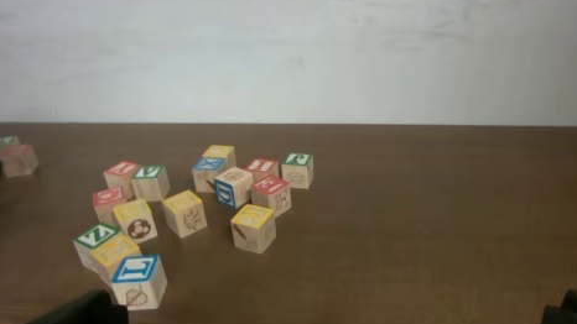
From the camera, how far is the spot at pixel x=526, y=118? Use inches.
About 22.8 in

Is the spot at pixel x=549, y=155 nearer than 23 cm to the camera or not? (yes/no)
No

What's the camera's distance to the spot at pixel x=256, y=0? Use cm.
About 56.0 cm

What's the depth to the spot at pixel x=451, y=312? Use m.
About 0.295 m

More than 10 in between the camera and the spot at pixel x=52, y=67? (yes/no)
Yes

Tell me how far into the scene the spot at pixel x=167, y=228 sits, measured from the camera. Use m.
About 0.417 m

